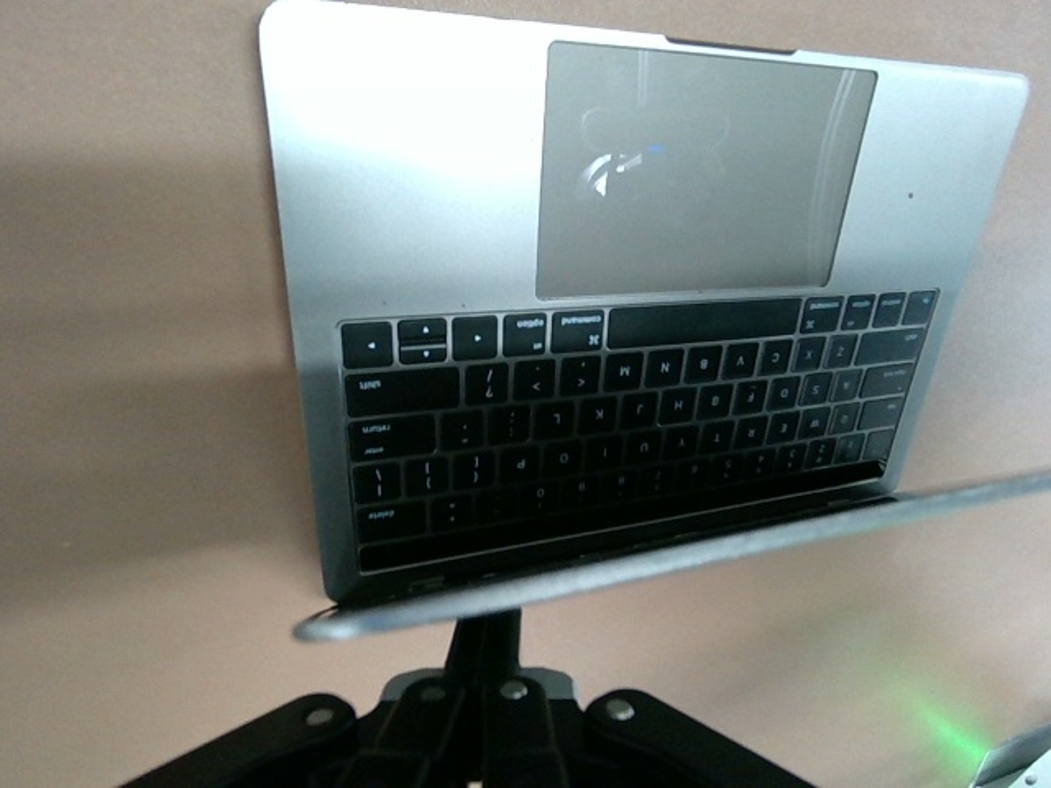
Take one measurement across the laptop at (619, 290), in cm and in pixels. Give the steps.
Actual size ≈ 19.7 cm
Endpoints: (589, 586), (646, 34)
Apparent size = √((646 - 589)² + (586 - 34)²) = 555 px
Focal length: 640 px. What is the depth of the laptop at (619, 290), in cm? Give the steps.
Depth = focal length · actual size / apparent size = 640 · 19.7 / 555 = 22.7 cm
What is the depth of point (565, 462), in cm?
26.5
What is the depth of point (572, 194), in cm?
21.8
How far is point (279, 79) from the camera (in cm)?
17.6
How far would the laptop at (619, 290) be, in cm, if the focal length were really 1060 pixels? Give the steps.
Depth = focal length · actual size / apparent size = 1060 · 19.7 / 555 = 37.6 cm
